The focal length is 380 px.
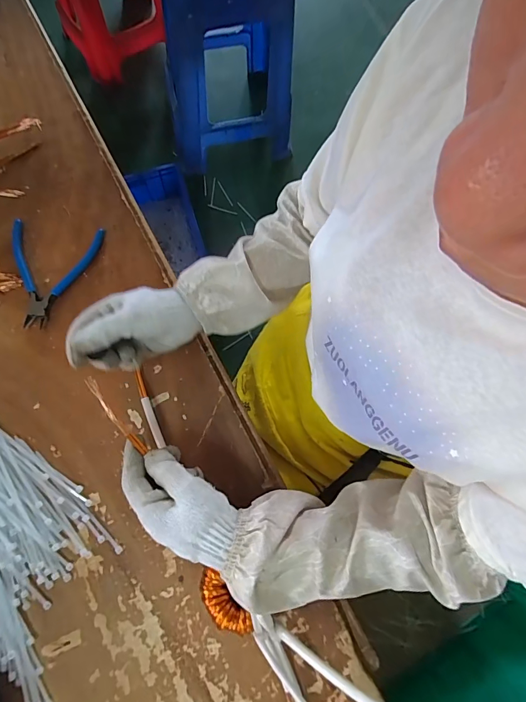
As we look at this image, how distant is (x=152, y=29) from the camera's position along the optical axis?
1278 mm

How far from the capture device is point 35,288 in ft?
1.504

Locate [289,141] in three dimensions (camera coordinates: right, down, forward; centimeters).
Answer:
(9.6, -78.4, 138.9)

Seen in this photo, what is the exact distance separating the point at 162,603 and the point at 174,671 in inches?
2.50

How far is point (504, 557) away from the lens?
1.014 feet

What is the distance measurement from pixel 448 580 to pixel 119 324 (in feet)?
1.189

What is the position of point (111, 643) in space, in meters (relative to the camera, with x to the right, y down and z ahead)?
(-0.159, 0.304, 0.396)

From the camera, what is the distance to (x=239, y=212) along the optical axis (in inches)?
51.71

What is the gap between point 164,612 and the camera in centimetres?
40.6

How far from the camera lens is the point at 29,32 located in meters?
0.515

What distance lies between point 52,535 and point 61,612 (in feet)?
0.253

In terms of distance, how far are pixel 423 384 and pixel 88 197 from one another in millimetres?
475

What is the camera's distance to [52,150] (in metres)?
0.500

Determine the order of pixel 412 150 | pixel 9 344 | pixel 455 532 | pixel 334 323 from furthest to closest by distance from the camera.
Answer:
pixel 9 344, pixel 455 532, pixel 334 323, pixel 412 150

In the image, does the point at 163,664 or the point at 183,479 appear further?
the point at 163,664

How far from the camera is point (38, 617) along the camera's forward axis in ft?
1.285

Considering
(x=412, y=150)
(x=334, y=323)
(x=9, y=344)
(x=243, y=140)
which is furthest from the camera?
(x=243, y=140)

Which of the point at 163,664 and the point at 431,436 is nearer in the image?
the point at 431,436

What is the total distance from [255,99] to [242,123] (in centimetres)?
46.6

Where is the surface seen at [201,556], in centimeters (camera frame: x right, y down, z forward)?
(-5.5, 17.9, 33.5)

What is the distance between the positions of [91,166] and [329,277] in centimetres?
39.7

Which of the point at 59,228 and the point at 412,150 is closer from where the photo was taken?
the point at 412,150

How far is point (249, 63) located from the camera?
4.585 ft
